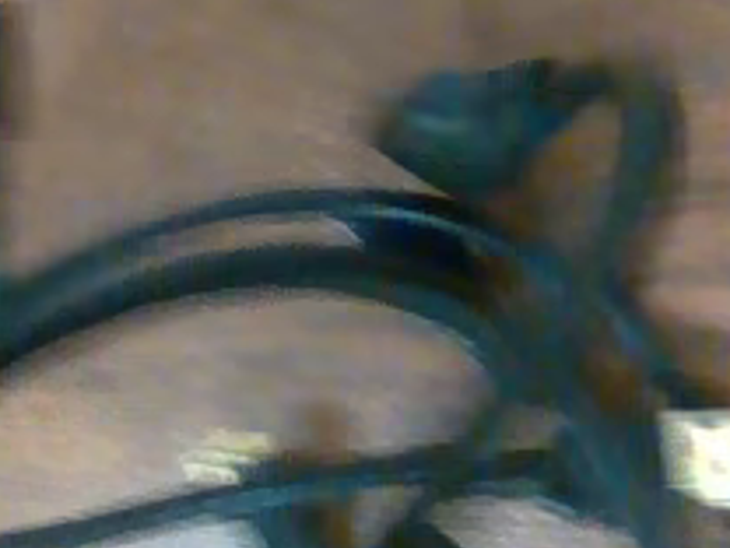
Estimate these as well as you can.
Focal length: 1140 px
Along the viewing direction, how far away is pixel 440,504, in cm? 21.7
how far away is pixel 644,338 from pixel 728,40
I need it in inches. 1.9
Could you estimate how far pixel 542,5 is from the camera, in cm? 20.7
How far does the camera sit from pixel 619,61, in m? 0.199
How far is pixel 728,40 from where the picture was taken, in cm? 19.0
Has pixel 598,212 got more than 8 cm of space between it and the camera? yes
